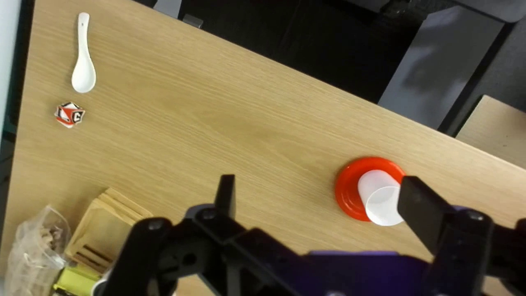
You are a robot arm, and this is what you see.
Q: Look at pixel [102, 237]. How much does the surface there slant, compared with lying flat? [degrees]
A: Roughly 2 deg.
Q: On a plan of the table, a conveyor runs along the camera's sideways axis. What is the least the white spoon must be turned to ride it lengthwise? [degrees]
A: Roughly 74 deg.
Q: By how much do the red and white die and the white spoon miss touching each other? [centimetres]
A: Roughly 2.5 cm.
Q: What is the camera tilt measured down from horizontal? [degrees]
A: Roughly 72 deg.
